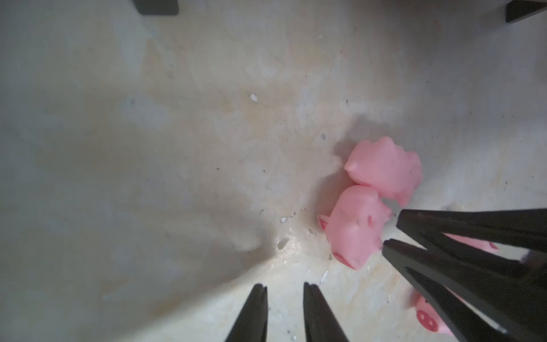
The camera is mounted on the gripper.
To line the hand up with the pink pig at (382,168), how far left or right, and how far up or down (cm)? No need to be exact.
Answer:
6 to the right and 5 up
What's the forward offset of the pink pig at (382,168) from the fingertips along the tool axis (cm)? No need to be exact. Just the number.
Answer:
3
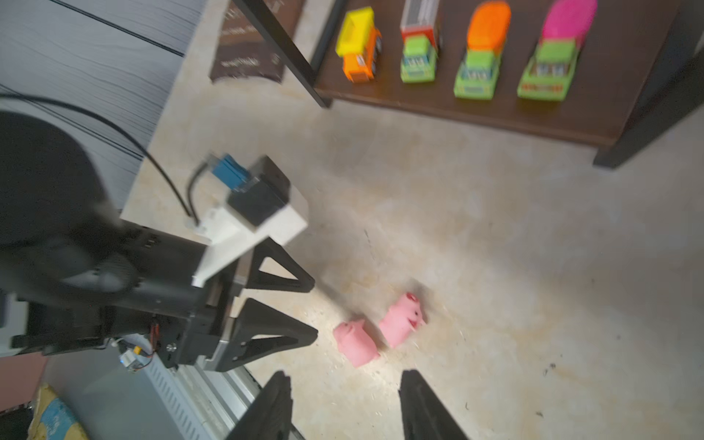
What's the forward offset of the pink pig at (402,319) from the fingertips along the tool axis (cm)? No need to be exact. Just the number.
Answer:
10
